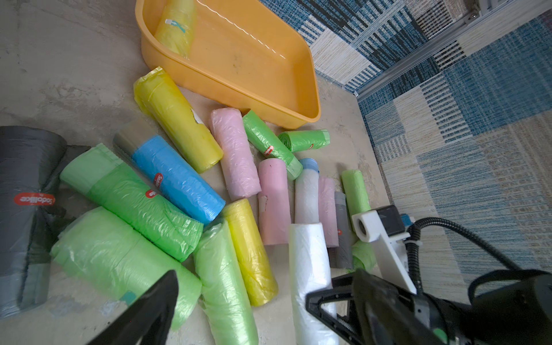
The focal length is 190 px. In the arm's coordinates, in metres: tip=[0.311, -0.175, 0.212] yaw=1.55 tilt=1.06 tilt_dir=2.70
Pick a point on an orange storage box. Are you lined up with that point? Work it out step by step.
Orange storage box: pixel (227, 86)
Spot straight below the gripper: (174, 271)
Offset right in the image ~ 0.013 m
Offset up in the image ~ 0.232 m
Image right, in the arm's axes = (cos(yaw), sin(yaw)) = (cos(1.55), sin(1.55)) = (0.021, 1.000)
Image up, in the arm's axes = (-sin(yaw), cos(yaw)) = (-1.000, 0.021)
Move = offset right * image right + offset up * image up = 0.013 * (0.021, 1.000) + 0.232 * (-1.000, 0.021) = (-0.232, 0.018) m
Goal = tip + move = (0.311, -0.175) + (-0.232, 0.018) = (0.079, -0.157) m
Distance to move = sqrt((-0.232)**2 + 0.018**2) = 0.233 m
Lined up (within 0.02 m)? 0.233 >= 0.02, so no
